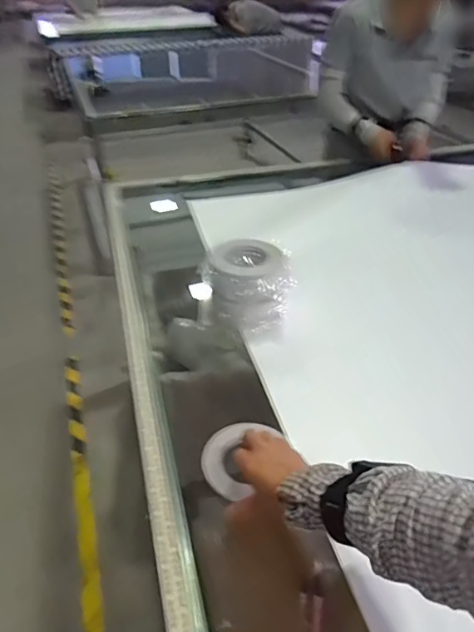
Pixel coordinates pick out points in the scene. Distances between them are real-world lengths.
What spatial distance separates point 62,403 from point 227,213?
93.0cm

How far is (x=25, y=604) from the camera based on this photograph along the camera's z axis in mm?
1234

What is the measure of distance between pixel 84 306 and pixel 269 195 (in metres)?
1.18

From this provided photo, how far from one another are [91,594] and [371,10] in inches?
71.44

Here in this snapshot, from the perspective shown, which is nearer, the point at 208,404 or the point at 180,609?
the point at 180,609

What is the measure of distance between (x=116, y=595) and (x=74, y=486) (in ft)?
1.21

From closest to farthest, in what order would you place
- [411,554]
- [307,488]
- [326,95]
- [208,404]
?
[411,554], [307,488], [208,404], [326,95]

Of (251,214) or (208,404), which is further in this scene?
(251,214)

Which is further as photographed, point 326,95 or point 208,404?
point 326,95

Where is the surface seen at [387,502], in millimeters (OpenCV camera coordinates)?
(128, 160, 408)

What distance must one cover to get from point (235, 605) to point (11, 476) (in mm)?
848

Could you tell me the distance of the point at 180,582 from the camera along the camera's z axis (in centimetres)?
53.8

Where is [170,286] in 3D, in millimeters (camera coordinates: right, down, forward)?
(-212, -95, 1531)

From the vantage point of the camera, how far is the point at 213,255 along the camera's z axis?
888mm

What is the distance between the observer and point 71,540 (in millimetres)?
1395

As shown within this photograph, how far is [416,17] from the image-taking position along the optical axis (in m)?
1.34

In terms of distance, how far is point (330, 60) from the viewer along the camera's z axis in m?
1.55

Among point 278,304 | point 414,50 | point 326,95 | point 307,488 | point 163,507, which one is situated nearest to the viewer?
point 307,488

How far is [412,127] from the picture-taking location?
1.49 metres

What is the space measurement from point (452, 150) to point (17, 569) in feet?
8.28

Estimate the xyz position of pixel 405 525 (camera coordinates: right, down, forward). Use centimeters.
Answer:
(13.5, 16.8, 38.3)

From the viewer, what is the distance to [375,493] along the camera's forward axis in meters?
0.42

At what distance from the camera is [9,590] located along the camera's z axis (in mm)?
1243
